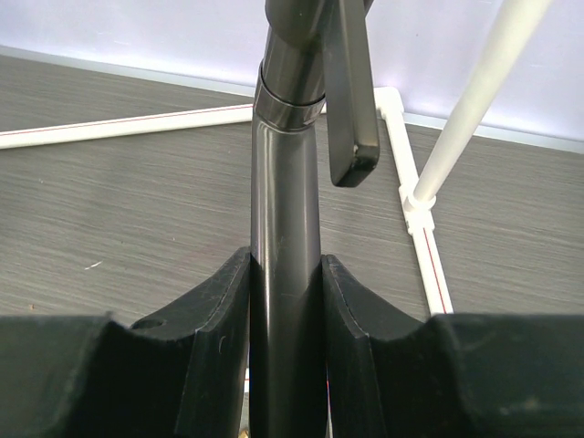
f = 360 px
Calculate the distance from the spot at (430, 135) to the spot at (426, 128). [centimetres] Answer: approximately 1.4 centimetres
Is the spot at (413, 249) farther from the camera than the spot at (333, 124)? Answer: yes
What's the depth to the spot at (430, 135) (centimetres)? Answer: approximately 53.5 centimetres
How far apart are the spot at (95, 197) and the spot at (413, 249) in real space, point to point (centimetres)? Answer: approximately 45.6 centimetres
From the camera, how far is the spot at (426, 128) (centimetres)? Answer: approximately 54.1 centimetres
what depth is the spot at (316, 89) at
[centimetres] Answer: approximately 12.1 centimetres
Which object lies further away from the lens, the spot at (95, 197) or the spot at (289, 216)? Answer: the spot at (95, 197)
Give the 3D distance separating the spot at (316, 89) and the spot at (333, 124). [centimetres] Answer: approximately 3.9 centimetres
